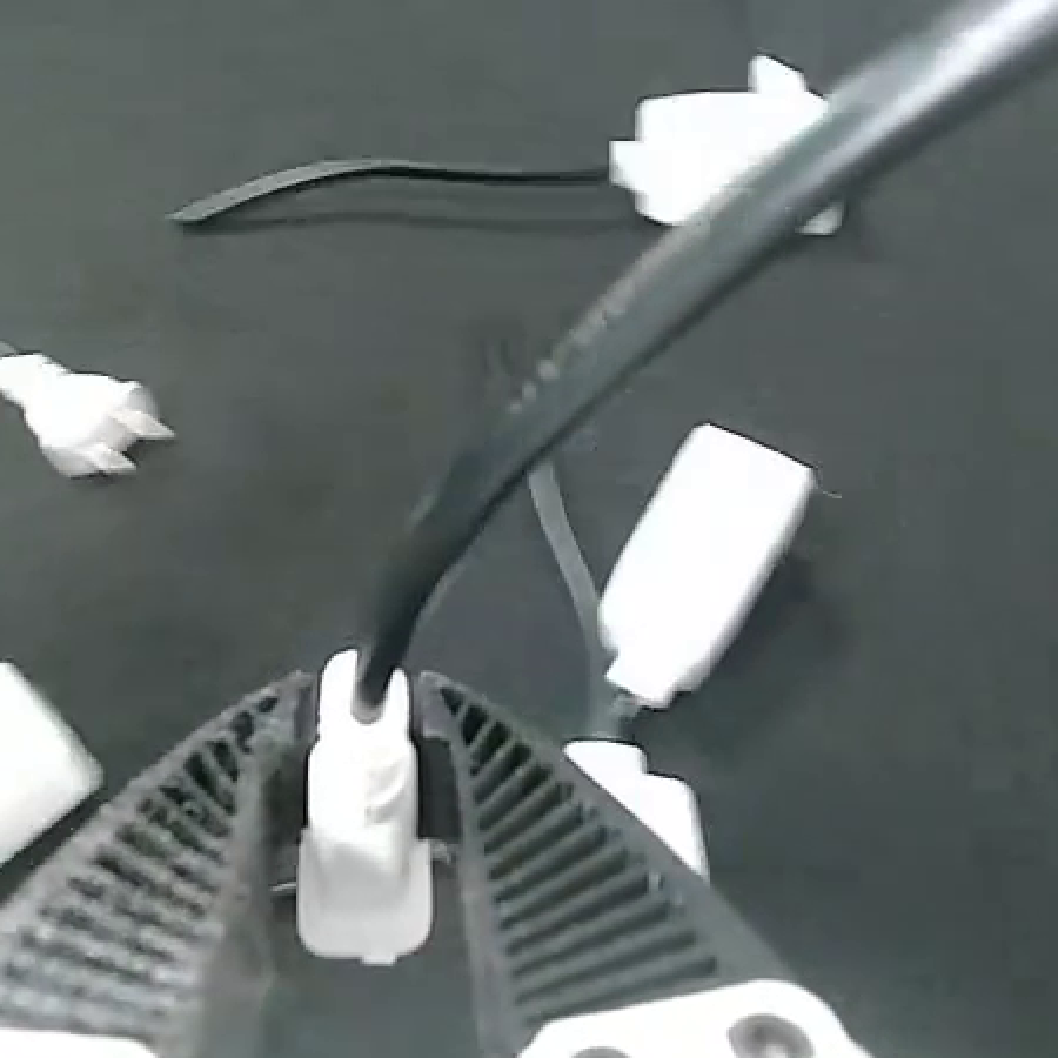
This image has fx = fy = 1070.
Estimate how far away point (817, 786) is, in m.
0.209
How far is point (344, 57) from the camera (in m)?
0.342
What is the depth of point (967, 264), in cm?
27.6
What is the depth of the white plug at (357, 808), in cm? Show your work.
Physical size ≈ 1.2 cm
Opposite edges: (306, 808), (417, 808)
Apparent size = 417 − 306 = 111 px
Depth = focal length × physical size ÷ apparent size = 1070 × 1.2 ÷ 111 = 11.6 cm
